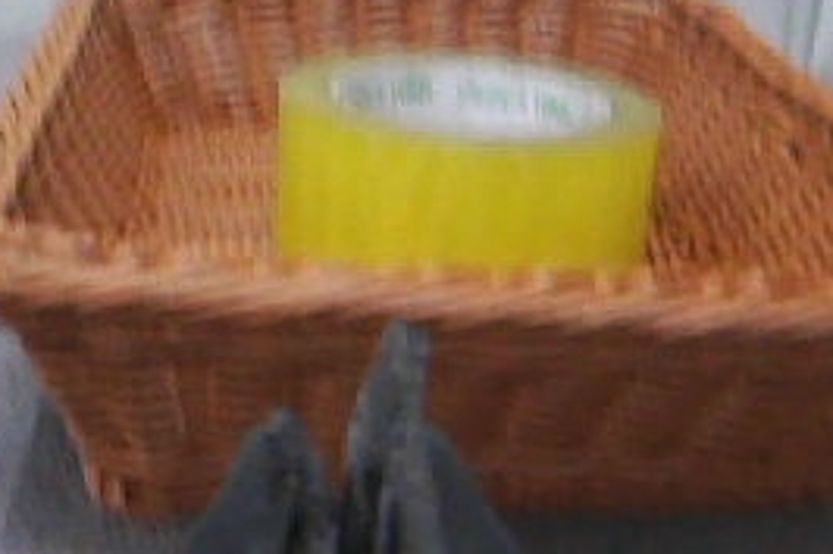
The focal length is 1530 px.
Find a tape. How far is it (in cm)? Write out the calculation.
Position in the image: (424, 161)
Edge pixels: (280, 161), (652, 161)
Size in pixels = 652 - 280 = 372 px
Real size ≈ 10.2 cm
Distance from the camera = focal length × real size / size in pixels = 1530 × 10.2 / 372 = 42.0 cm
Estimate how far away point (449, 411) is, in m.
0.312
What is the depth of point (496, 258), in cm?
40.2
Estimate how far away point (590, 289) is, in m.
0.300
